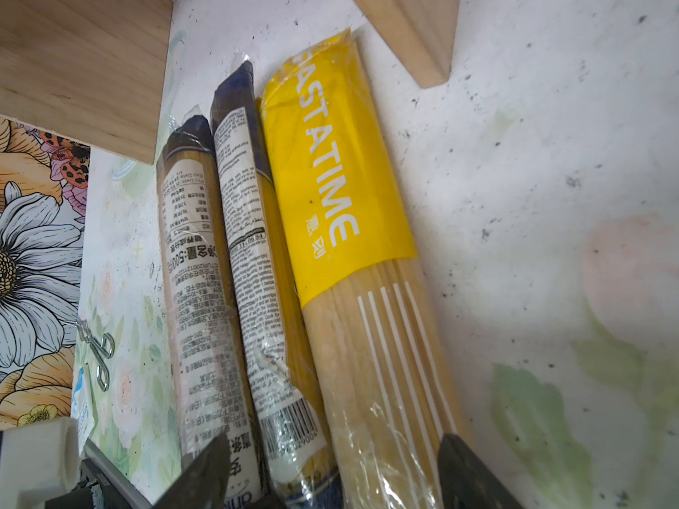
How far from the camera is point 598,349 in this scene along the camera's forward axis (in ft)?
0.358

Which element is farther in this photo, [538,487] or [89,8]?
[89,8]

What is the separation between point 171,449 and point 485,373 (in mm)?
318

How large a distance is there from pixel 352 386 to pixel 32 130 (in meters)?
0.853

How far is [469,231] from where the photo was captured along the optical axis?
0.468ft

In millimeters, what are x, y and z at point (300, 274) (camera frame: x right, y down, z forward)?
(-21, 11, 165)

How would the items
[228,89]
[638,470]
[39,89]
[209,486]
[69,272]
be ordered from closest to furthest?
[209,486], [638,470], [228,89], [39,89], [69,272]

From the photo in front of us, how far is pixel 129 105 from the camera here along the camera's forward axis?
1.250 feet

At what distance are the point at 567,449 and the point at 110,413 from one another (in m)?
0.536

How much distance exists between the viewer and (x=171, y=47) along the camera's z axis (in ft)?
1.323

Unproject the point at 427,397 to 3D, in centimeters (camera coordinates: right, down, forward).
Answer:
(3.3, 5.1, 11.4)

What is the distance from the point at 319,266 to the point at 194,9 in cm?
37.9

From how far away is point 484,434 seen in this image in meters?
0.127

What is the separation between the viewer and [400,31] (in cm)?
13.1

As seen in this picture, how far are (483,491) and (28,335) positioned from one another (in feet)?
2.727

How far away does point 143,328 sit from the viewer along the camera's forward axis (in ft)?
1.225

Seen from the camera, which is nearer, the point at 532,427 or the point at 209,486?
the point at 209,486

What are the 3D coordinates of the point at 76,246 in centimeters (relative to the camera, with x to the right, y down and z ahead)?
(-57.2, -1.5, 65.8)

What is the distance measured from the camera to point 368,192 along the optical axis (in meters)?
0.148

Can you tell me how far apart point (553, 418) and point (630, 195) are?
80 mm

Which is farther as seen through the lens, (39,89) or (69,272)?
(69,272)

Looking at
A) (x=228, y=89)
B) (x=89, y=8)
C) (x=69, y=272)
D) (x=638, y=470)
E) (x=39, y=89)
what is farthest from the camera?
(x=69, y=272)

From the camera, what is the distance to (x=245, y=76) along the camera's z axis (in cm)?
22.0
